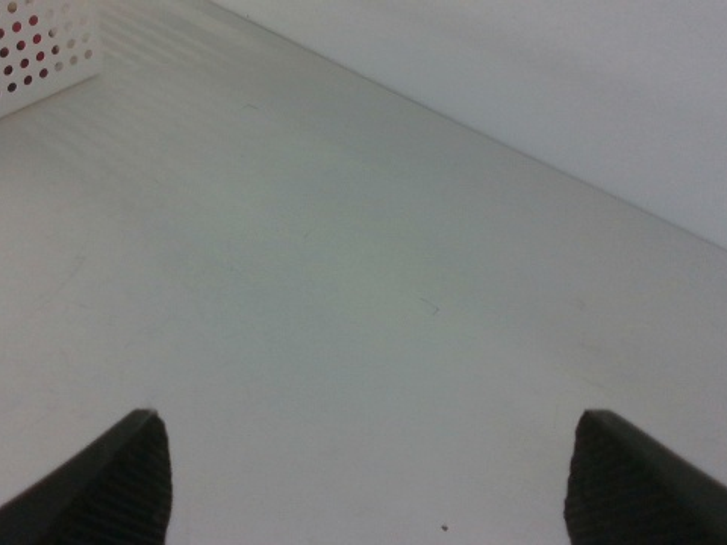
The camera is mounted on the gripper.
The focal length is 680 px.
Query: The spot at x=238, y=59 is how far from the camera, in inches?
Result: 28.1 in
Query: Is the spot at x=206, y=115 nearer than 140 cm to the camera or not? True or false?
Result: true
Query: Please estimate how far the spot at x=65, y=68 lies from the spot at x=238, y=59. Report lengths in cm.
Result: 17.3 cm
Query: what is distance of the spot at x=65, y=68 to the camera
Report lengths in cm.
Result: 62.3 cm
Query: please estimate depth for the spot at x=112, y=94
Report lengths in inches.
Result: 25.4 in
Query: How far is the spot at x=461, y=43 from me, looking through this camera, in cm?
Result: 59.4 cm
